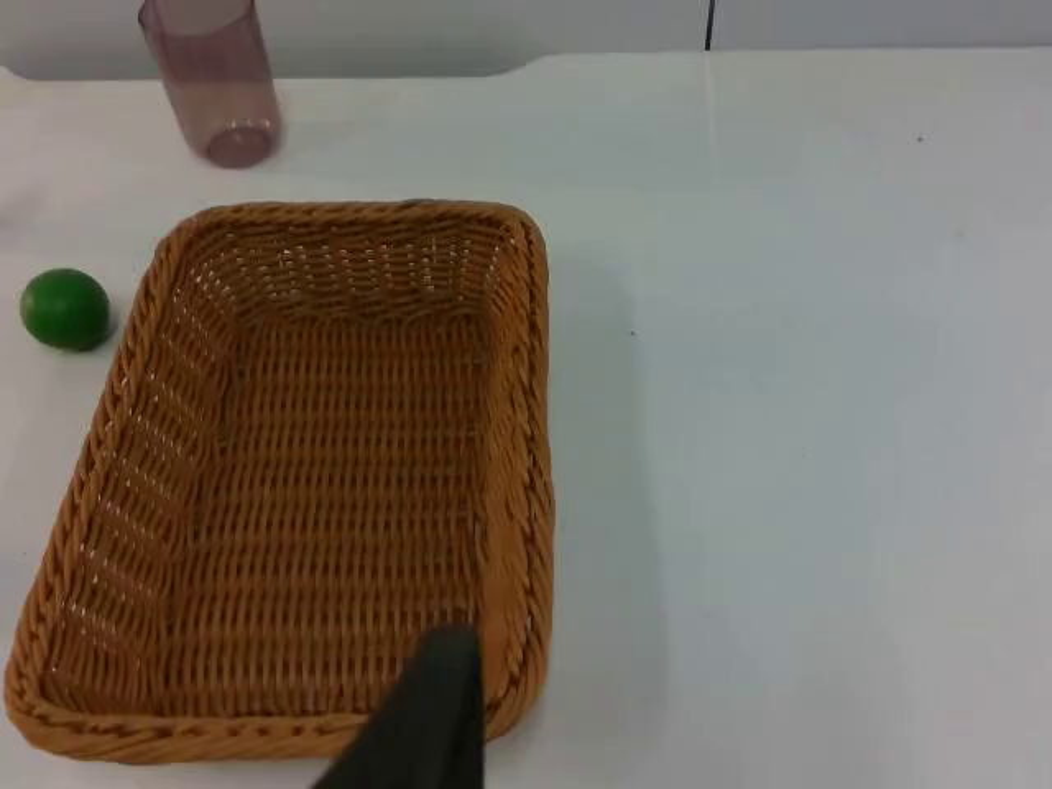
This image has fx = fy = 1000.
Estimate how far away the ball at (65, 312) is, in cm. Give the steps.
Physical span ~ 4.4 cm
Edge pixels: (65, 268), (65, 350)
Span in the image = 350 - 268 = 82 px
Distance = focal length * physical span / span in the image = 1000 * 4.4 / 82 = 53.7 cm
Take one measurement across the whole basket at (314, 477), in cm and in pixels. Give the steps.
Physical span ~ 19.8 cm
Edge pixels: (68, 488), (553, 498)
Span in the image = sqrt((553 - 68)**2 + (498 - 488)**2) = 485 px
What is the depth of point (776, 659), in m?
0.421
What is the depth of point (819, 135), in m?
0.661
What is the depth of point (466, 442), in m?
0.496
